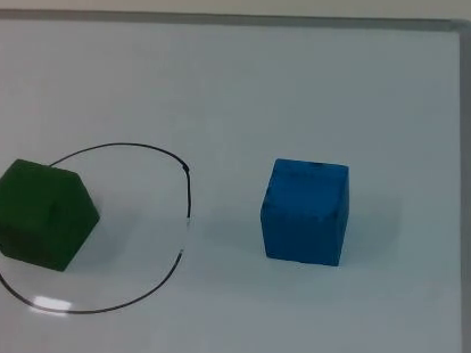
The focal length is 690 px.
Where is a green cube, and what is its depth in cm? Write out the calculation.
Pixel: (36, 214)
Endpoints: (7, 256), (68, 171)
Size in pixels = sqrt((68 - 7)^2 + (256 - 171)^2) = 105 px
Real size: about 7.3 cm
Distance from the camera = focal length * real size / size in pixels = 690 * 7.3 / 105 = 48.0 cm
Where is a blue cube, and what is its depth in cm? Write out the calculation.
Pixel: (306, 212)
Endpoints: (299, 262), (310, 162)
Size in pixels = sqrt((310 - 299)^2 + (262 - 162)^2) = 101 px
Real size: about 6.8 cm
Distance from the camera = focal length * real size / size in pixels = 690 * 6.8 / 101 = 46.5 cm
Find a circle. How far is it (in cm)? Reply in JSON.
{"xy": [186, 189], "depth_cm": 51.7}
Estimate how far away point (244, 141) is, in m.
0.547
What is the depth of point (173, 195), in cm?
51.3
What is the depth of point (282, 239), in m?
0.449
